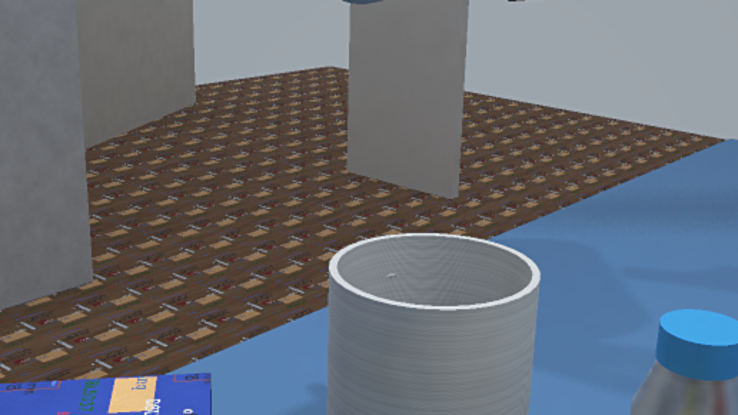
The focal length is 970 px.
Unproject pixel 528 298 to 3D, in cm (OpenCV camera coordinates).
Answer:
(5.9, 3.4, 35.8)

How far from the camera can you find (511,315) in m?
0.352

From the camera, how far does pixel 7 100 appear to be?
257.5 cm

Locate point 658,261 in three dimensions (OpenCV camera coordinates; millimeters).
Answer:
(213, 40, 703)

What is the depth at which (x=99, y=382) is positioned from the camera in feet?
1.090

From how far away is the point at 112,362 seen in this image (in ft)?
7.909

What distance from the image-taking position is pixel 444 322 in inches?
13.47

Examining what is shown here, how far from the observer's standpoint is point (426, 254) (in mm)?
419

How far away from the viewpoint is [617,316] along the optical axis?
1.983 ft

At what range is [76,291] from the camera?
283.2cm

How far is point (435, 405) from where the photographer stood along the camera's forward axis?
0.352 meters
